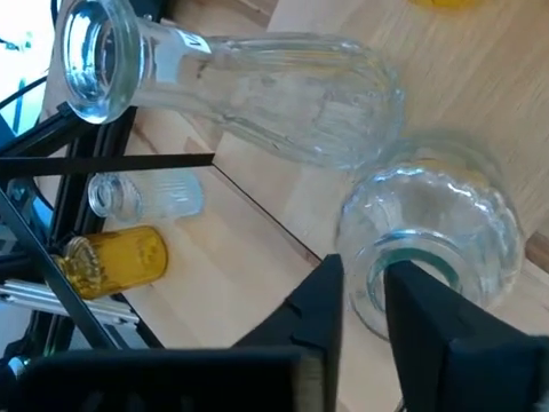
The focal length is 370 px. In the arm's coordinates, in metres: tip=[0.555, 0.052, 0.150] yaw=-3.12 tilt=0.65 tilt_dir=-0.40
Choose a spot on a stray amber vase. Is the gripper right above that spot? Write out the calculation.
Stray amber vase: at (109, 262)
Going straight down, the gripper lands at: (479, 214)
Error right in the image ≈ -0.309 m
Error up in the image ≈ -0.061 m
Image right, in the arm's axes = (cos(yaw), sin(yaw)) = (cos(-3.12), sin(-3.12)) = (-1.000, -0.022)
Image up, in the arm's axes = (-sin(yaw), cos(yaw)) = (0.022, -1.000)
Move = error right × image right + error up × image up = -0.309 × (-1.000, -0.022) + (-0.061) × (0.022, -1.000) = (0.308, 0.068) m
New position = tip + move = (0.555, 0.052) + (0.308, 0.068) = (0.863, 0.120) m
Length of the move = √(0.308² + 0.068²) = 0.315 m
Lined up (within 0.02 m)? 0.315 ≥ 0.02, so no
